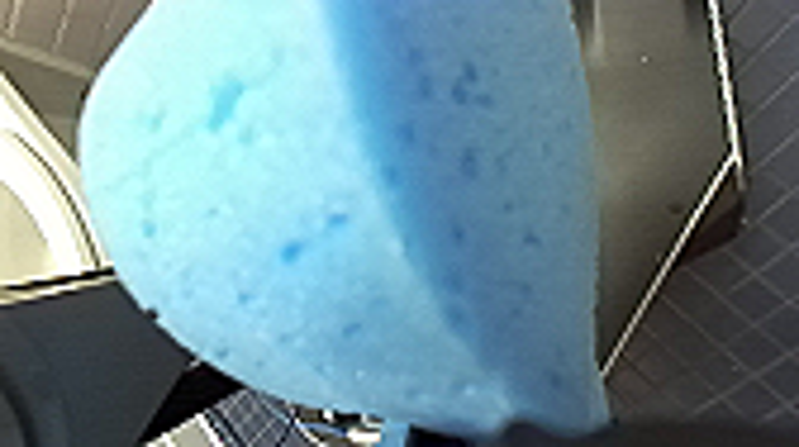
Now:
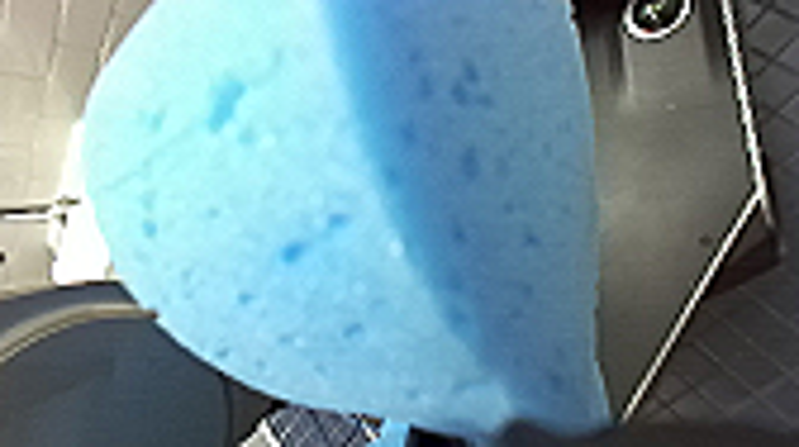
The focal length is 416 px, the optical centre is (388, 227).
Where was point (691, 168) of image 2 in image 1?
[664, 129]
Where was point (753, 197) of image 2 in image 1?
[729, 158]
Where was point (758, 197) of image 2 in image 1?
[734, 158]
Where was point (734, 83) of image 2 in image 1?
[711, 34]
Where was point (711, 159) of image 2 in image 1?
[684, 118]
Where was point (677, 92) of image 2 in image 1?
[651, 44]
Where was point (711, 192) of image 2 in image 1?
[684, 155]
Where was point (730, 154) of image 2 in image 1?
[704, 113]
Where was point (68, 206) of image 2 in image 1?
out of view
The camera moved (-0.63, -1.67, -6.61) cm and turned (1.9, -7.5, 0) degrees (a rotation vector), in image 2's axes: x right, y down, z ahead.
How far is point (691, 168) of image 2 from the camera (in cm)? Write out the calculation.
Match in image 1: (664, 129)
Lens distortion: small
Without the rotation = (664, 129) rotated by (-1.9, 7.5, 0) degrees = (748, 134)
Shift in x = 748 - 691 = 57 px
Pixels from centre = 748 - 388 = 360 px
Depth = (focal length · move right - pixels from centre · move ahead) / shift = (416 · (-0.63) - 360 · (-6.61)) / 57 = (-262.08 - (-2379.6)) / 57 = 2117.52 / 57 = 37.1 cm
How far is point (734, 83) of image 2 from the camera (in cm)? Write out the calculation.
Match in image 1: (711, 34)
Lens distortion: small
Without the rotation = (711, 34) rotated by (-1.9, 7.5, 0) degrees = (802, 28)
Shift in x = 802 - 734 = 68 px
Pixels from centre = 802 - 388 = 414 px
Depth = (focal length · move right - pixels from centre · move ahead) / shift = (416 · (-0.63) - 414 · (-6.61)) / 68 = (-262.08 - (-2736.54)) / 68 = 2474.46 / 68 = 36.4 cm
